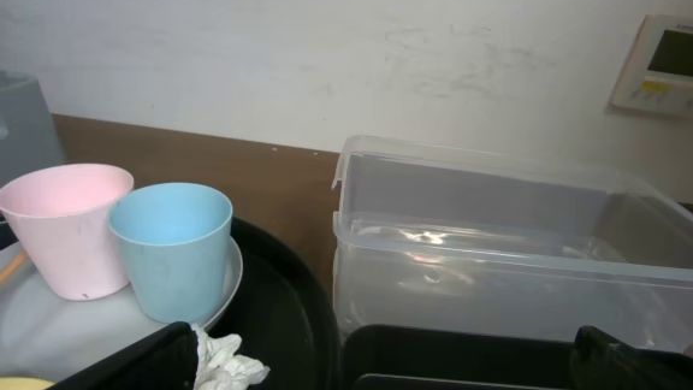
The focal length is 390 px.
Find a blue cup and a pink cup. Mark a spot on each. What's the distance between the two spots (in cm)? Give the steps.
Blue cup: at (172, 218), depth ~ 29.8 cm
Pink cup: at (57, 201), depth ~ 29.2 cm
Offset in the image plane ~ 8.6 cm
Depth offset = 29.8 - 29.2 = 0.6 cm
Total distance = sqrt(offset in the image plane**2 + depth offset**2) = sqrt(8.6**2 + 0.6**2) = 8.6 cm
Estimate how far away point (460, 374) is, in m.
0.280
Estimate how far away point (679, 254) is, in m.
0.356
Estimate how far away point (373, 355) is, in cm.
27.2
